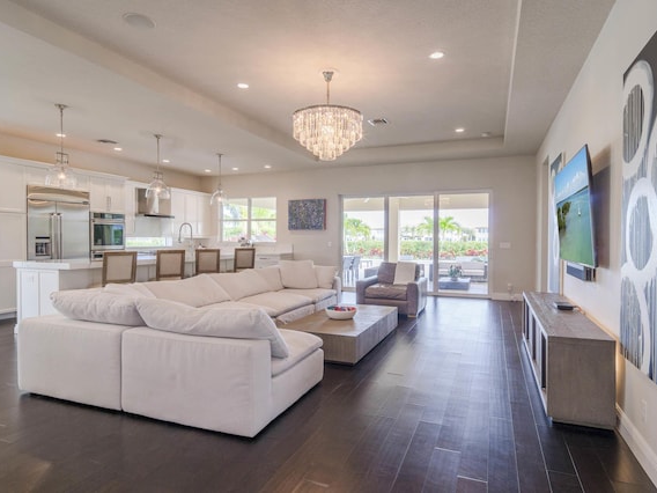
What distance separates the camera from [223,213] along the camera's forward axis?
10413 millimetres

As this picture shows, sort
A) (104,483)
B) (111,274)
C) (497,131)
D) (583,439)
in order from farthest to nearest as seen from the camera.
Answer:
1. (497,131)
2. (111,274)
3. (583,439)
4. (104,483)

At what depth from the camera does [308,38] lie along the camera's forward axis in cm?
350

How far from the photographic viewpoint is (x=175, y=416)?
2.58m

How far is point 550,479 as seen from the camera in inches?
77.5

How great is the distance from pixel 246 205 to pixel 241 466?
8.45m

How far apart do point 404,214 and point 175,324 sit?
6608mm

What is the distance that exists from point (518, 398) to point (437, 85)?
3.50m

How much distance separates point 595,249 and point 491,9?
6.61ft

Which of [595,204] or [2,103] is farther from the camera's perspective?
[2,103]

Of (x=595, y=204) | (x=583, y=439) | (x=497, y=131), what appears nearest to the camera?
(x=583, y=439)

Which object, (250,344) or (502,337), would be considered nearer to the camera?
(250,344)

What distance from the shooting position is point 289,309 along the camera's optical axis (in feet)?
15.9

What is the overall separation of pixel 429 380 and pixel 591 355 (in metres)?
1.33

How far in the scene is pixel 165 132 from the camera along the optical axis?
610 cm

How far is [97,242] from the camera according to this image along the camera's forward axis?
7.30 meters

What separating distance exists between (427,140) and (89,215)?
252 inches

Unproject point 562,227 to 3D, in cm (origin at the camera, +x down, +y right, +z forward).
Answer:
(-19, 238, 384)

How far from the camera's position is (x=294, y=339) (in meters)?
3.16

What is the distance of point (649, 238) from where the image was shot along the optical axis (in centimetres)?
197

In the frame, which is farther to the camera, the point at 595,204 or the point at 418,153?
the point at 418,153

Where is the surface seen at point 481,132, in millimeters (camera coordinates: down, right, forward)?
(-1991, 2681, 6655)

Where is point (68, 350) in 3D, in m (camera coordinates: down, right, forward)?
(0.77, -1.92, 2.93)
